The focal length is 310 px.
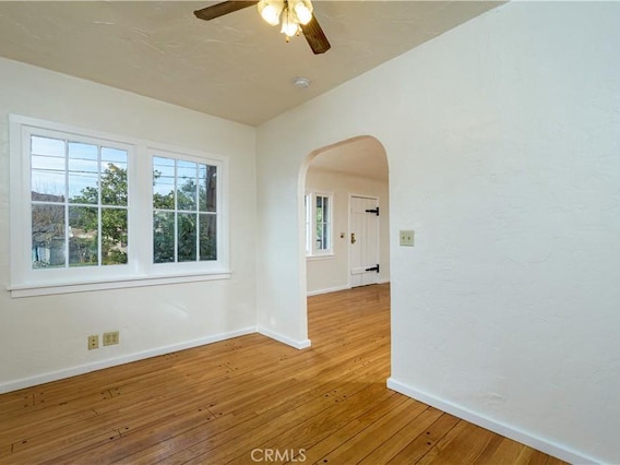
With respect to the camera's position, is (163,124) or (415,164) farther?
(163,124)

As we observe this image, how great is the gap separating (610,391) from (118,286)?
351 cm

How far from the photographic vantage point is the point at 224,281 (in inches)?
141

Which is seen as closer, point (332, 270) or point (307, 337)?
point (307, 337)

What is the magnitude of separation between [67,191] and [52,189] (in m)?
0.09

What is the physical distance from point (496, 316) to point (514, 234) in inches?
19.8

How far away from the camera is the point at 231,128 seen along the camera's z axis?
3631 millimetres

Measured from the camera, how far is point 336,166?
574cm

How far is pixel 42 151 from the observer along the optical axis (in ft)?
8.64

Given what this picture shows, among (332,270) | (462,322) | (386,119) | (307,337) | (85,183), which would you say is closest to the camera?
(462,322)

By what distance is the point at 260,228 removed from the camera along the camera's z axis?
12.4 ft

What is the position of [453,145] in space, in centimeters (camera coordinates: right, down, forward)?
(94, -57, 202)

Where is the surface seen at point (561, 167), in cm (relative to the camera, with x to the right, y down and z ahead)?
(133, -34, 160)

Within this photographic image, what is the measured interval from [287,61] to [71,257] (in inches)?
95.7

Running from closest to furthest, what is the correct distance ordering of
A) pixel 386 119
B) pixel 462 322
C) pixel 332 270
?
pixel 462 322 < pixel 386 119 < pixel 332 270

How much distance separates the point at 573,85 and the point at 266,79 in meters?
2.09

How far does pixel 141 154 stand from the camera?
10.0ft

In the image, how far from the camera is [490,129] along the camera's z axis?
6.10 ft

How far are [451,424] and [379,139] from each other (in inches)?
79.9

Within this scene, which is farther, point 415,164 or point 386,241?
point 386,241

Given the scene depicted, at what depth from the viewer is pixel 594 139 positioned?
1.50m

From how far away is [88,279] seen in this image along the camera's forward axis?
109 inches

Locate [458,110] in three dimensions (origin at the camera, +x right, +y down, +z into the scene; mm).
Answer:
(966, -786, 1988)
